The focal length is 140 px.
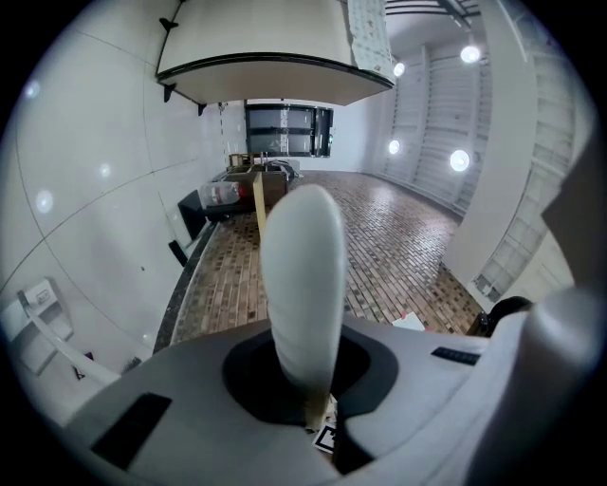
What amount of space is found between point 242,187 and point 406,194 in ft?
13.724

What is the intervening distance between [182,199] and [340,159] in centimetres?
575.1

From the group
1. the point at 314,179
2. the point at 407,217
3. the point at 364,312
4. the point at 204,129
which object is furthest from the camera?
the point at 314,179

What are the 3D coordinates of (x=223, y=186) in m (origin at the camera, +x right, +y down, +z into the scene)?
(-0.906, -0.602, 1.419)

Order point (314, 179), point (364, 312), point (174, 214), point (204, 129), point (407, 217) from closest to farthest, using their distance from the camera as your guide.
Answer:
point (364, 312), point (174, 214), point (204, 129), point (407, 217), point (314, 179)

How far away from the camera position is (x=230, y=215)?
1815 millimetres

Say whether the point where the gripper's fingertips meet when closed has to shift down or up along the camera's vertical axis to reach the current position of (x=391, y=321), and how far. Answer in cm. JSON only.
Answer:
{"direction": "down", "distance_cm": 45.6}

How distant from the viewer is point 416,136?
3654 mm

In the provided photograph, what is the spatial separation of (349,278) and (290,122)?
560.0 centimetres

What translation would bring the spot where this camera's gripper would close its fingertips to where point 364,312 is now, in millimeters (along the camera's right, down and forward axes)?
(372, 406, 702)

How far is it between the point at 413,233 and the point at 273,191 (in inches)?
76.83

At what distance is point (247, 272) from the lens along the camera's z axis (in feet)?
3.434

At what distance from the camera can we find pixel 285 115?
13.376ft

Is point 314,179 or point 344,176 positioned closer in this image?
point 314,179

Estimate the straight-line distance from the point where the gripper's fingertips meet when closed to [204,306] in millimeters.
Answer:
1013

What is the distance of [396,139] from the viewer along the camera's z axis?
4522mm

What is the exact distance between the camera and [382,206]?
2.388m

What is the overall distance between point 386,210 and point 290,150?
4282 millimetres

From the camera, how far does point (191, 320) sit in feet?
2.233

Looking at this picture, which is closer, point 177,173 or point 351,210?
point 177,173

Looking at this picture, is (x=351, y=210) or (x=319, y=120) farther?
(x=319, y=120)

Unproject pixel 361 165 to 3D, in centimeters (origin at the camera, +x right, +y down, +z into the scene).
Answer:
(245.9, -321.8, 551.5)

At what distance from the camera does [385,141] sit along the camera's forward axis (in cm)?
493.3

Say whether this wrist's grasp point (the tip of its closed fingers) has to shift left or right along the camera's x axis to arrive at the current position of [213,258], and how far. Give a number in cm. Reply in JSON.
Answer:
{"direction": "left", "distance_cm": 81.3}

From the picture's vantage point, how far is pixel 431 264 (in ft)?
3.812

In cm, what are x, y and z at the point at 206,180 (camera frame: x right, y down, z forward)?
(-121.7, -73.8, 149.5)

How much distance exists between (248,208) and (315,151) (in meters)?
4.914
